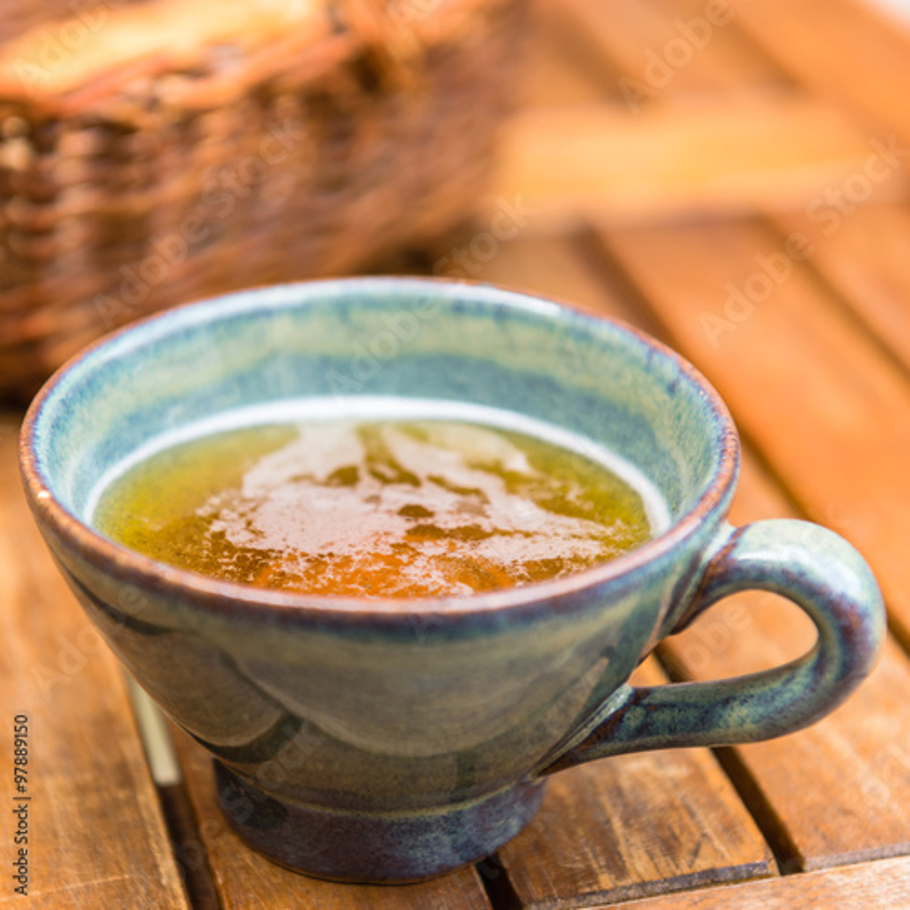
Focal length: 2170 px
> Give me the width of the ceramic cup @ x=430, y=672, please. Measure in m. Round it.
0.10
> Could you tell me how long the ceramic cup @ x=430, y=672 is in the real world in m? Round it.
0.14
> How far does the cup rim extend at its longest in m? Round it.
0.10
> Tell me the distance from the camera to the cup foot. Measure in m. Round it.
0.36
